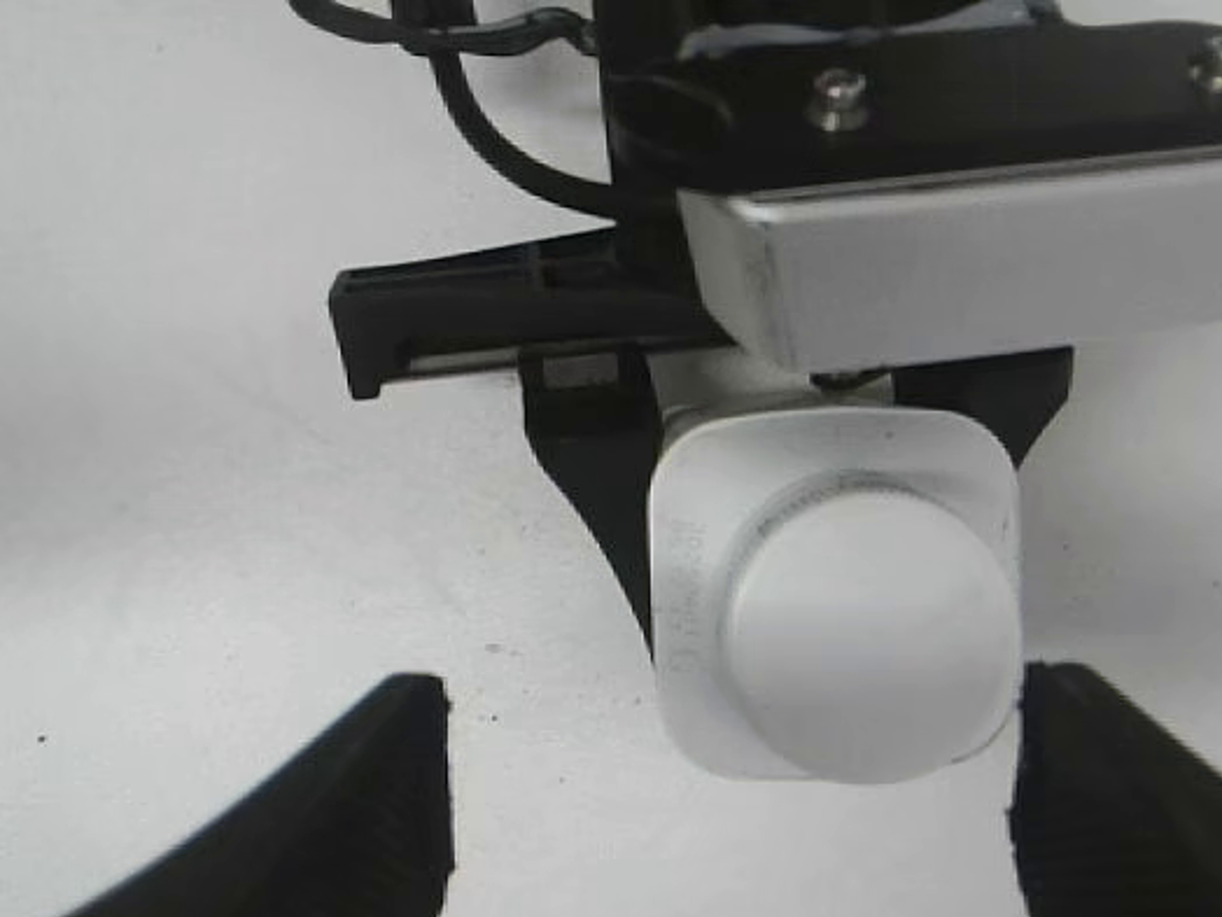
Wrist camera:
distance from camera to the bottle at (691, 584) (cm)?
17.5 centimeters

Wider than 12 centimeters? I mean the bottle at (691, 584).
No

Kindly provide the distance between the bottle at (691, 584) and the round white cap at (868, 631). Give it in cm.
3.3 centimeters

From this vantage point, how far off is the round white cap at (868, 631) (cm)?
15.4 centimeters

